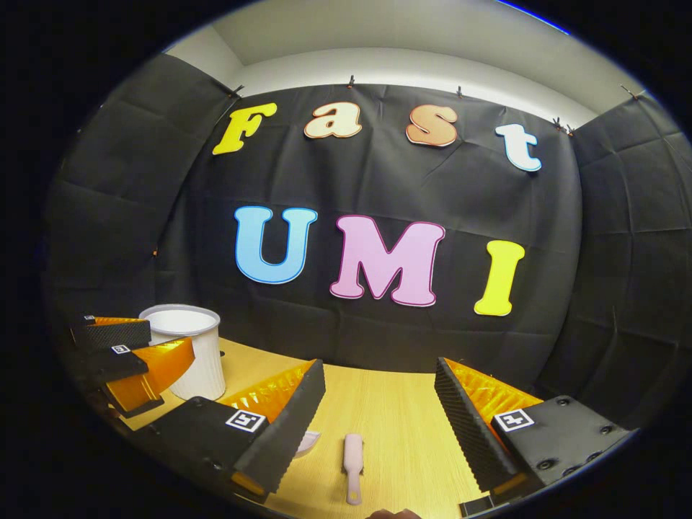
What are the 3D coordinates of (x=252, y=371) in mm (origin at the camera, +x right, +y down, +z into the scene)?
(-280, 357, 553)

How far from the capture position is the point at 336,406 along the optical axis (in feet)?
1.502

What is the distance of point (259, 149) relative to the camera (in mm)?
684

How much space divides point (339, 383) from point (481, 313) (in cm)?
47.7

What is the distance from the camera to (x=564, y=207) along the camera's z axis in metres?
0.513

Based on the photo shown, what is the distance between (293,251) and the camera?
66.7cm

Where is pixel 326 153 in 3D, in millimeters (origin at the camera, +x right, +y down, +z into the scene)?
(-68, -367, 642)

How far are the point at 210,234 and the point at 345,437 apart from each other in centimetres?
78.5

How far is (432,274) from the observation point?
609 mm

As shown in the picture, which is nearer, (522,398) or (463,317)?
(522,398)

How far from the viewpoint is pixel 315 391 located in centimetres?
11.9

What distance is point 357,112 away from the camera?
2.060 feet

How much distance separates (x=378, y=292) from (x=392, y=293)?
0.126 feet

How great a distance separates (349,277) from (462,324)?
1.218 ft

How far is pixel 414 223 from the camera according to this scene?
0.610 m

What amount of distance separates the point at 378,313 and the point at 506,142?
790 millimetres

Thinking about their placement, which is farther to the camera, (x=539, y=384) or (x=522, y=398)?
(x=539, y=384)

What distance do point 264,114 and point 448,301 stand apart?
0.998m

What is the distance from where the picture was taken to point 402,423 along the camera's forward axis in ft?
1.285

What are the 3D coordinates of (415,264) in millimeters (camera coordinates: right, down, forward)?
(190, 14, 611)
